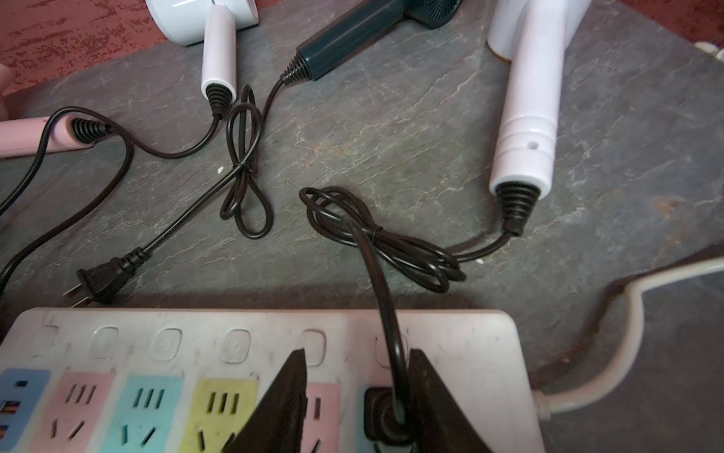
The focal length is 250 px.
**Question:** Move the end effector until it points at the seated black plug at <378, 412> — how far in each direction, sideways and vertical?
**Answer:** 1 centimetre to the right / 3 centimetres down

